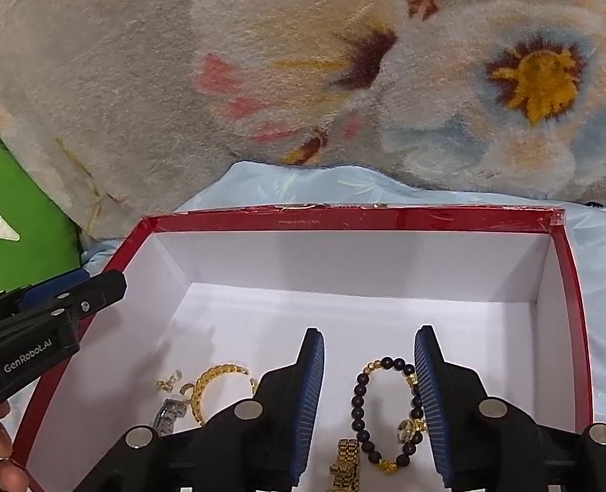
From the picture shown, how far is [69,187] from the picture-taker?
424mm

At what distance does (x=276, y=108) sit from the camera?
0.28 m

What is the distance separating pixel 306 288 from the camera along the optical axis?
0.30 m

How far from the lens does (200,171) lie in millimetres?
365

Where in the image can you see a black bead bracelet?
(384,409)

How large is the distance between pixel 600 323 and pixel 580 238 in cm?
6.5

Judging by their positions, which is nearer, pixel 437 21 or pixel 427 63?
pixel 437 21

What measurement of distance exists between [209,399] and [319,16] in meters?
0.28

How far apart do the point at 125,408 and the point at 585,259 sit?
394 mm

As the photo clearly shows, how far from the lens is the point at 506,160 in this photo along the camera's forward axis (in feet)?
0.83

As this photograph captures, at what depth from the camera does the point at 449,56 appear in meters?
0.21

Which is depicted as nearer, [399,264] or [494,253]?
[494,253]

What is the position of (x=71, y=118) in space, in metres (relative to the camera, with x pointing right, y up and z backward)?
(-0.258, 0.135, -0.327)

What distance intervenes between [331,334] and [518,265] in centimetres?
14.1

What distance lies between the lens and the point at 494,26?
0.583 ft

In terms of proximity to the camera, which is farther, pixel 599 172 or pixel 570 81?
pixel 599 172

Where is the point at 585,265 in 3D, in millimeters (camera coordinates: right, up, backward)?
(201, -14, -209)

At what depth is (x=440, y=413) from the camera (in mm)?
74
